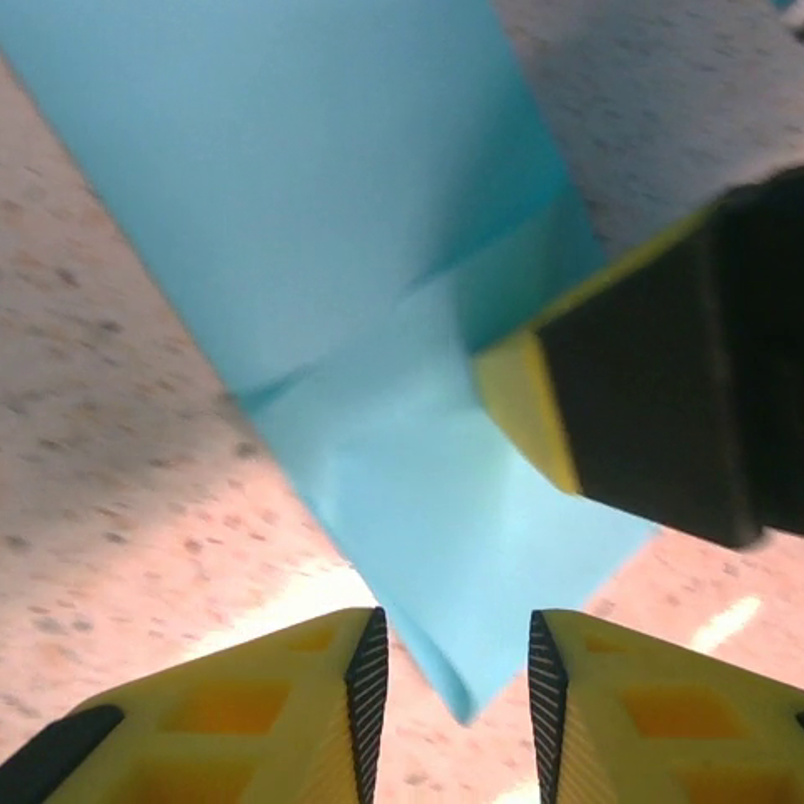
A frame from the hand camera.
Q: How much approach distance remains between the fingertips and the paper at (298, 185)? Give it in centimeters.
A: 7.8
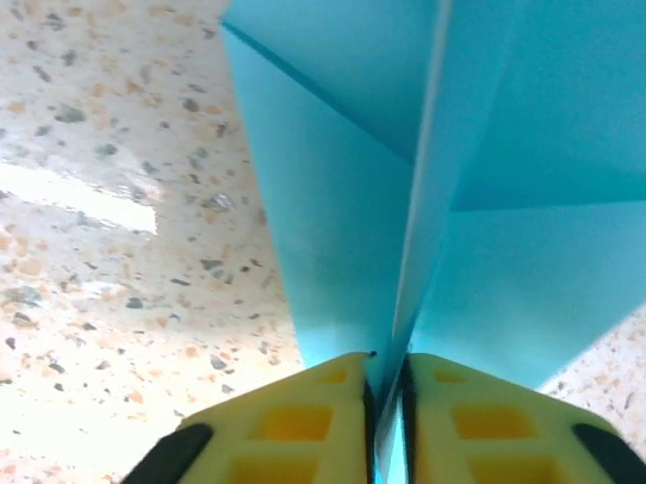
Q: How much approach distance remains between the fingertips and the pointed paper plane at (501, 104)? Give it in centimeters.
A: 3.0
